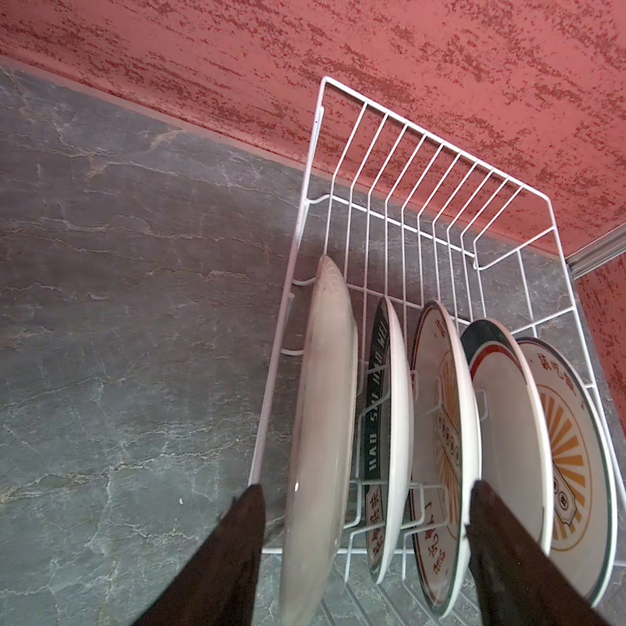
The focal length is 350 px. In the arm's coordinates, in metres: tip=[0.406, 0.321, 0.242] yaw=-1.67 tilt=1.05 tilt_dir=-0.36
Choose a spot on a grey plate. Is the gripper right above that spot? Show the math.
Grey plate: pixel (329, 378)
Going straight down, the gripper lands at: (316, 512)
Gap right in the image ≈ 0.000 m
Gap up in the image ≈ 0.047 m
Image right, in the arm's axes = (cos(yaw), sin(yaw)) = (cos(-1.67), sin(-1.67)) = (-0.099, -0.995)
Image up, in the arm's axes = (-sin(yaw), cos(yaw)) = (0.995, -0.099)
Move = gap right × image right + gap up × image up = 0.000 × (-0.099, -0.995) + 0.047 × (0.995, -0.099) = (0.047, -0.005) m
New position = tip + move = (0.406, 0.321) + (0.047, -0.005) = (0.453, 0.316) m
Distance to move = √(0.047² + (-0.005)²) = 0.047 m
Lined up (within 0.02 m)? 0.047 ≥ 0.02, so no
